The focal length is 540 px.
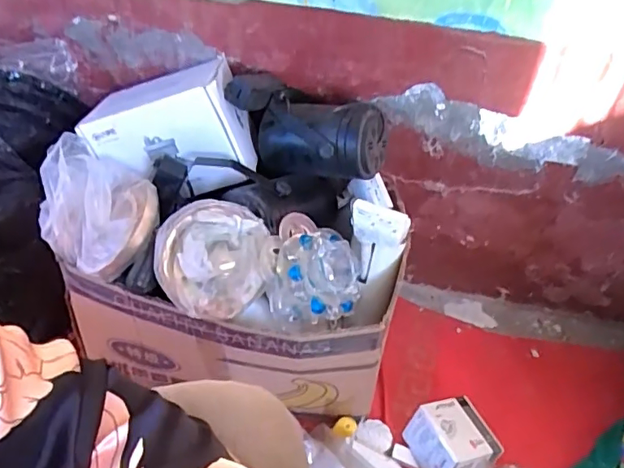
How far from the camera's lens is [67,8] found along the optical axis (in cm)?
83.3

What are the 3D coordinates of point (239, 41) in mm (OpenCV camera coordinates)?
(-100, -266, 747)

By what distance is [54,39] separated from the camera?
2.787 ft

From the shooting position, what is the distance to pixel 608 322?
98.6cm

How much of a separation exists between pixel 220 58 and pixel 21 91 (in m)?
0.302

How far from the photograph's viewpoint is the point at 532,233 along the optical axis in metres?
0.892

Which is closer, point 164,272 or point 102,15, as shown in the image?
point 164,272

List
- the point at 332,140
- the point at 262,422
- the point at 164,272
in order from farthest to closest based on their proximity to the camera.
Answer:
the point at 332,140, the point at 164,272, the point at 262,422

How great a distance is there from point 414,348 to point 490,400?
0.158 meters

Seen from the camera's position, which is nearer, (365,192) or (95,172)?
(95,172)

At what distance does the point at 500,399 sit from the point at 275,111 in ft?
2.043

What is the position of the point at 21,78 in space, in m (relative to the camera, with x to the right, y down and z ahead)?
(-0.426, -0.229, 0.813)

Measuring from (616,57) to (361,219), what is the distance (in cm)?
38.3

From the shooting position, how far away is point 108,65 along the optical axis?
87.3 centimetres

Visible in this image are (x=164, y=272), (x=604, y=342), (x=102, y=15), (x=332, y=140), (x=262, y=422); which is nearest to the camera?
(x=262, y=422)

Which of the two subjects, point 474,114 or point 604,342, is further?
point 604,342

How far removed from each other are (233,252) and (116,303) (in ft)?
0.602

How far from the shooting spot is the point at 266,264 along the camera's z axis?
642mm

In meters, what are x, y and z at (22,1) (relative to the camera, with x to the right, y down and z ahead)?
(-0.446, -0.359, 0.852)

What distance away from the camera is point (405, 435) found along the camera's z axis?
79.6 cm

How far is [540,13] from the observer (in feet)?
2.114

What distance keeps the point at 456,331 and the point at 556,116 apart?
0.428 meters

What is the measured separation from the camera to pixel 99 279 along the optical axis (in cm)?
67.8
